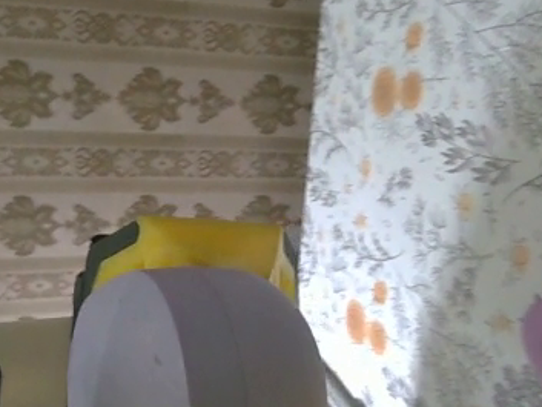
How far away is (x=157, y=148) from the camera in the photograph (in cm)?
67.1

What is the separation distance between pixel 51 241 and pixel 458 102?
0.464m

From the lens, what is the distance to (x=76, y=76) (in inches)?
24.64

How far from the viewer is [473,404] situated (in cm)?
38.1

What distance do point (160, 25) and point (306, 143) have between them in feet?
0.706

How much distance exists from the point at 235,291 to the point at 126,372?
0.067 ft

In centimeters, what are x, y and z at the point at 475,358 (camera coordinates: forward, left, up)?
(38.0, -13.0, -9.9)

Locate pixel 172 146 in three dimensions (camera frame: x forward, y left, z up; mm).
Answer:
(676, 111, 64)

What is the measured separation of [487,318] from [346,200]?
0.695 ft

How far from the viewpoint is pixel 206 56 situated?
66.3 centimetres

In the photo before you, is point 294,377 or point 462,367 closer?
point 294,377

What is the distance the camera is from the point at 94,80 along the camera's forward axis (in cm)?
63.3

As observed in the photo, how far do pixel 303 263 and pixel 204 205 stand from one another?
0.449 ft

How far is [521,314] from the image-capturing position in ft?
1.118

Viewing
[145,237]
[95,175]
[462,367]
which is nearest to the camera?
[145,237]

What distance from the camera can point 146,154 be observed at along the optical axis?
0.669m

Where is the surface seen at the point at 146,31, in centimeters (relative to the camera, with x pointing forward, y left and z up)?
(63.7, 13.2, 18.2)

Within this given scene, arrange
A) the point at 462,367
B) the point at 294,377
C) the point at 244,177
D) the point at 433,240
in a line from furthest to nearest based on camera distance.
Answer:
the point at 244,177 → the point at 433,240 → the point at 462,367 → the point at 294,377

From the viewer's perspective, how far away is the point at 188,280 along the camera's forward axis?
0.289 ft

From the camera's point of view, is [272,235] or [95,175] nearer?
[272,235]

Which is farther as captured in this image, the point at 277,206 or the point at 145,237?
the point at 277,206

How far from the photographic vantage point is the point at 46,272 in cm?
66.6

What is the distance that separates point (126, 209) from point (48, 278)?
0.385ft
